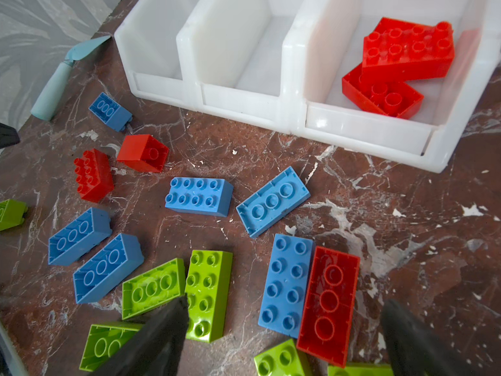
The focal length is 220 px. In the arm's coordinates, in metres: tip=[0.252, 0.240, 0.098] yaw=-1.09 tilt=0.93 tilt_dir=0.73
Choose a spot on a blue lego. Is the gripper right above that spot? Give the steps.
Blue lego: at (287, 283)
Going straight down, the gripper lands at: (309, 300)
Error right in the picture: about -0.017 m
Error up in the picture: about 0.011 m
Picture right, in the arm's axes = (cos(yaw), sin(yaw)) = (cos(-1.09), sin(-1.09)) = (0.462, -0.887)
Picture up, in the arm's axes = (-sin(yaw), cos(yaw)) = (0.887, 0.462)
Move = error right * picture right + error up * picture up = -0.017 * (0.462, -0.887) + 0.011 * (0.887, 0.462) = (0.002, 0.020) m
Goal = tip + move = (0.252, 0.240) + (0.002, 0.020) = (0.254, 0.260) m
Distance to move = sqrt(0.002^2 + 0.020^2) = 0.02010 m
Lined up (within 0.02 m)? 0.02010 >= 0.02, so no
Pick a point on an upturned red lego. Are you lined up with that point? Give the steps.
Upturned red lego: at (329, 304)
Going straight down, the gripper lands at: (309, 300)
Error right in the picture: about 0.014 m
Error up in the picture: about -0.002 m
Picture right, in the arm's axes = (cos(yaw), sin(yaw)) = (cos(-1.09), sin(-1.09)) = (0.462, -0.887)
Picture up, in the arm's axes = (-sin(yaw), cos(yaw)) = (0.887, 0.462)
Move = error right * picture right + error up * picture up = 0.014 * (0.462, -0.887) + (-0.002) * (0.887, 0.462) = (0.005, -0.013) m
Goal = tip + move = (0.252, 0.240) + (0.005, -0.013) = (0.257, 0.227) m
Distance to move = sqrt(0.005^2 + (-0.013)^2) = 0.014 m
Lined up (within 0.02 m)? 0.014 < 0.02, so yes
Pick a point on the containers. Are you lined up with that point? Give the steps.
Containers: at (366, 131)
Going straight down, the gripper lands at: (309, 300)
Error right in the picture: about 0.055 m
Error up in the picture: about 0.109 m
Picture right, in the arm's axes = (cos(yaw), sin(yaw)) = (cos(-1.09), sin(-1.09)) = (0.462, -0.887)
Picture up, in the arm's axes = (-sin(yaw), cos(yaw)) = (0.887, 0.462)
Move = error right * picture right + error up * picture up = 0.055 * (0.462, -0.887) + 0.109 * (0.887, 0.462) = (0.122, 0.002) m
Goal = tip + move = (0.252, 0.240) + (0.122, 0.002) = (0.374, 0.242) m
Distance to move = sqrt(0.122^2 + 0.002^2) = 0.122 m
Lined up (within 0.02 m)? 0.122 >= 0.02, so no
